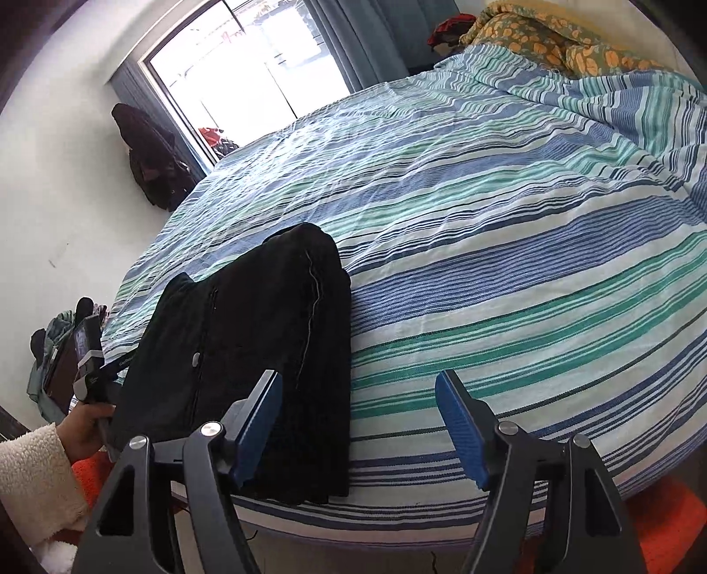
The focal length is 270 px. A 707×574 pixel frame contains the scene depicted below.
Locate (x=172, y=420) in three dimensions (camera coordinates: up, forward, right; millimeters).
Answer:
(-85, 156, -136)

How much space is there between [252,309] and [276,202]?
359mm

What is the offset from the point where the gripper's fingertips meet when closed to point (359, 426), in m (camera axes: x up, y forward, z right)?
(-0.034, 0.020, 0.000)

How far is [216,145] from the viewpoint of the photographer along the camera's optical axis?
2624 millimetres

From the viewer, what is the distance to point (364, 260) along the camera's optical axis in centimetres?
24.0

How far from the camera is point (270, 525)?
0.124m

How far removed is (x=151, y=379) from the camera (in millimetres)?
195

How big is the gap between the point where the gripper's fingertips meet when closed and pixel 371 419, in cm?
3.6

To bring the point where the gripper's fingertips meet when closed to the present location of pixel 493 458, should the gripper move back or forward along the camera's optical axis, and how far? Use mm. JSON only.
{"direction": "back", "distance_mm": 66}

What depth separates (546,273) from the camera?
0.152 meters

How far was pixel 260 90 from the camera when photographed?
208.5 cm

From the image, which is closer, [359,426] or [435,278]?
[359,426]

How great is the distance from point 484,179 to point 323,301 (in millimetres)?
225

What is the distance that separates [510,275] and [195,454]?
0.640 ft

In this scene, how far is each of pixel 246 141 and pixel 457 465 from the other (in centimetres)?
365.2

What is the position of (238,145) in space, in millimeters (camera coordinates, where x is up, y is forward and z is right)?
(2057, 2842, -1518)

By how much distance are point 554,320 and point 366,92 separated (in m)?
1.505

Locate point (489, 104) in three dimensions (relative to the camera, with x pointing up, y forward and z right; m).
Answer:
(0.440, 0.426, 0.291)

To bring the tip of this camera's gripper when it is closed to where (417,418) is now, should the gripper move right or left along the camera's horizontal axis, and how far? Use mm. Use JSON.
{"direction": "right", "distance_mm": 32}

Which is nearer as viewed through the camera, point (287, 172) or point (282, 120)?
point (287, 172)

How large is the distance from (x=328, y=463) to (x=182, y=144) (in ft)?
10.556

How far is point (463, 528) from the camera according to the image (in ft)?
0.301

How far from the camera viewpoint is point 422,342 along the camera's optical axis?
16.7 centimetres

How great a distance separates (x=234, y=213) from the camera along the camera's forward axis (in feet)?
1.757

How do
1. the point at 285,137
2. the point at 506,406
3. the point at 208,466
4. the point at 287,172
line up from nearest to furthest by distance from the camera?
the point at 208,466, the point at 506,406, the point at 287,172, the point at 285,137

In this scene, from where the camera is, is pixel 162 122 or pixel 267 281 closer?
pixel 267 281

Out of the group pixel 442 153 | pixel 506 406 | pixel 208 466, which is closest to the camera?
pixel 208 466
